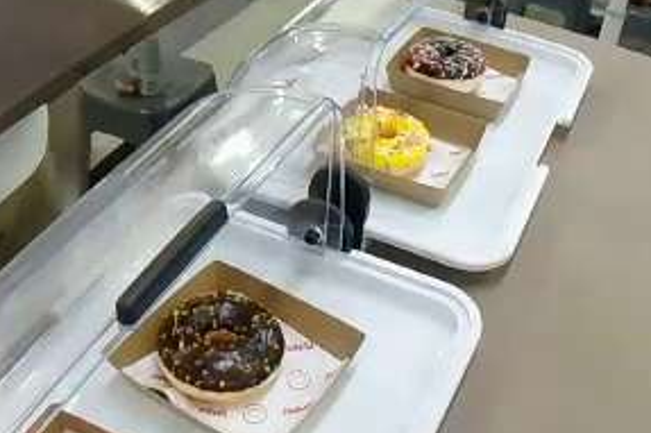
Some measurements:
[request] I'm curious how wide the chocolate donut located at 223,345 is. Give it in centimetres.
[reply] ~9.0 centimetres
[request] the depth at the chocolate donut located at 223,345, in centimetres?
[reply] ~58.0 centimetres
